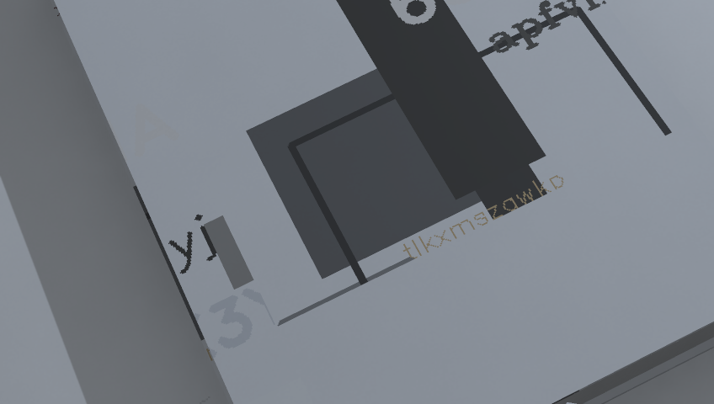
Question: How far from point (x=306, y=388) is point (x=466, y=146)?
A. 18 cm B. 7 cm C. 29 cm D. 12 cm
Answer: B.

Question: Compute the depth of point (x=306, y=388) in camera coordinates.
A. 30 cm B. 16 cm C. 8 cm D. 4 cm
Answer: A.

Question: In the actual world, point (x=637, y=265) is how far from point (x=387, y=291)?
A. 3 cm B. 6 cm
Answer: B.

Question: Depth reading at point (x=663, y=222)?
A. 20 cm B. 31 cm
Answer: B.

